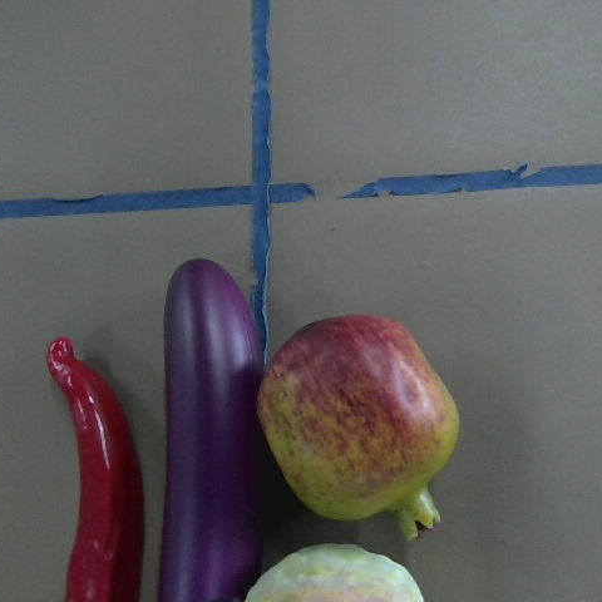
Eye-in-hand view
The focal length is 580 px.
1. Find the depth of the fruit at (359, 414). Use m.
0.198 m.
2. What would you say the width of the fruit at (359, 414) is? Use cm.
7.4 cm.
